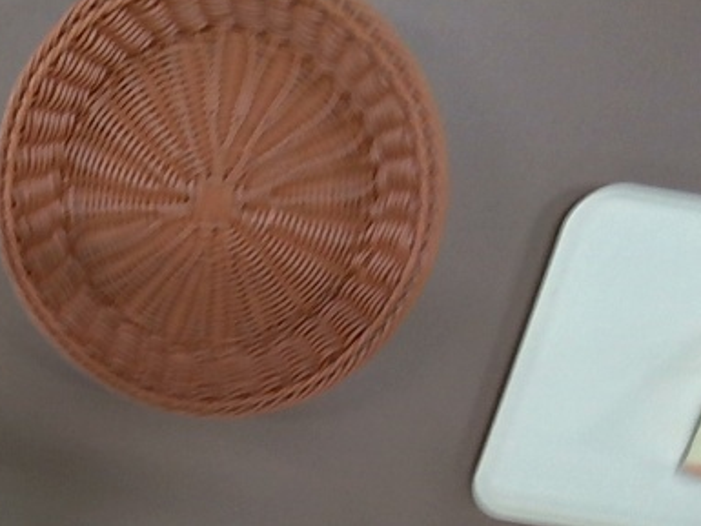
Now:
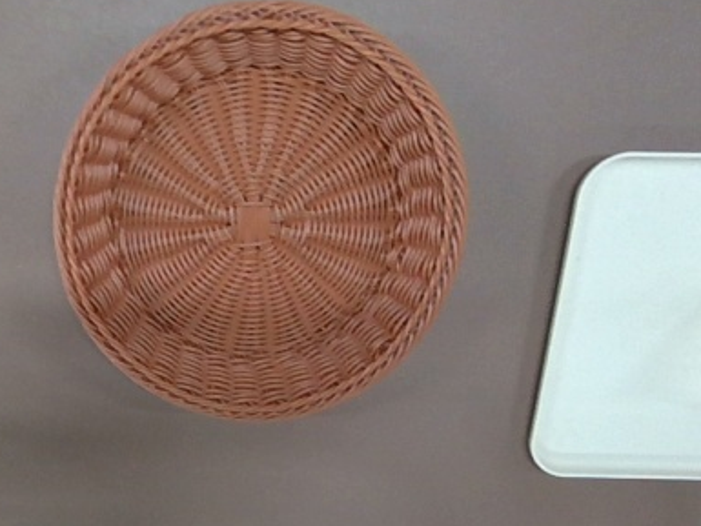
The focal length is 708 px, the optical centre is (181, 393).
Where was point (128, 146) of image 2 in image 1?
[88, 96]
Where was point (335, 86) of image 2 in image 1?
[322, 64]
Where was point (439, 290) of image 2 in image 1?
[401, 304]
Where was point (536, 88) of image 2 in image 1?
[538, 100]
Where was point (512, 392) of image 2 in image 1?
[464, 422]
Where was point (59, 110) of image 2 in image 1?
[18, 44]
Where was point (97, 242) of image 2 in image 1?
[40, 199]
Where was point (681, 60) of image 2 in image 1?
[697, 95]
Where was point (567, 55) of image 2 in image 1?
[577, 69]
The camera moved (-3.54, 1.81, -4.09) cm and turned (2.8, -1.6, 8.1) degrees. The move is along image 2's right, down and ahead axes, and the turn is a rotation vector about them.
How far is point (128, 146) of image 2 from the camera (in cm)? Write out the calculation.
Match in image 1: (88, 96)
Lens distortion: small
Corrected for the turn = (88, 96) rotated by (-2.8, 1.6, -8.1) degrees = (72, 151)
Parallax in x = 72 - 128 = -56 px
Pixels from centre = 72 - 181 = -109 px
Depth = (focal length × move right - pixels from centre × move ahead) / parallax = (708 × (-3.54) - (-109) × (-4.09)) / (-56) = (-2506.32 - 445.81) / (-56) = -2952.13 / (-56) = 52.7 cm
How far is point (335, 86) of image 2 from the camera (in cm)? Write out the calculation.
Match in image 1: (322, 64)
Lens distortion: small
Corrected for the turn = (322, 64) rotated by (-2.8, 1.6, -8.1) degrees = (295, 86)
Parallax in x = 295 - 335 = -40 px
Pixels from centre = 295 - 181 = 114 px
Depth = (focal length × move right - pixels from centre × move ahead) / parallax = (708 × (-3.54) - 114 × (-4.09)) / (-40) = (-2506.32 - (-466.26)) / (-40) = -2040.06 / (-40) = 51.0 cm
